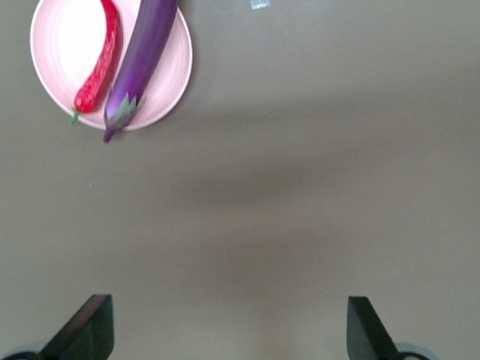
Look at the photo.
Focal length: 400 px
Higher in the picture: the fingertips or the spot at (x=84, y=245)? the spot at (x=84, y=245)
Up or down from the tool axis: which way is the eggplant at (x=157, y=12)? up
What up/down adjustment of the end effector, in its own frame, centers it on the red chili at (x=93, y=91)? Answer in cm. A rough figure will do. up by 11 cm
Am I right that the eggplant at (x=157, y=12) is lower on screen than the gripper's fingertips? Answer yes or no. no
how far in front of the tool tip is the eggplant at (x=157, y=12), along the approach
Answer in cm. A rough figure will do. 29 cm
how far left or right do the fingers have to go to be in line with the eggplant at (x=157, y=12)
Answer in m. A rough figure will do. left by 0.10 m
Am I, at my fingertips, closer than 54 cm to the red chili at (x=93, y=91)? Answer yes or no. yes
